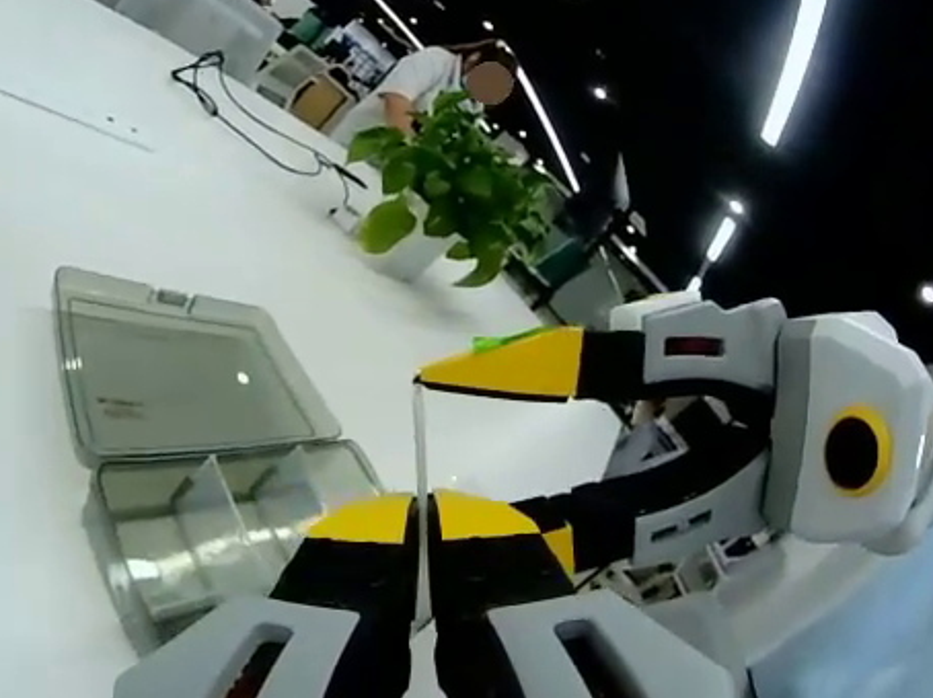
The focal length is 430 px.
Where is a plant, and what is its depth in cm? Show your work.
Position in the image: (483, 200)
Endpoints: (375, 127), (502, 264)
Size in the image = √((502 − 375)² + (264 − 127)²) = 187 px
Physical size ≈ 29.8 cm
Distance = focal length × physical size ÷ size in the image = 430 × 29.8 ÷ 187 = 68.5 cm
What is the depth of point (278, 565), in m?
0.191
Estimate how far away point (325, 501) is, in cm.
24.6
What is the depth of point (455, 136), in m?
0.663
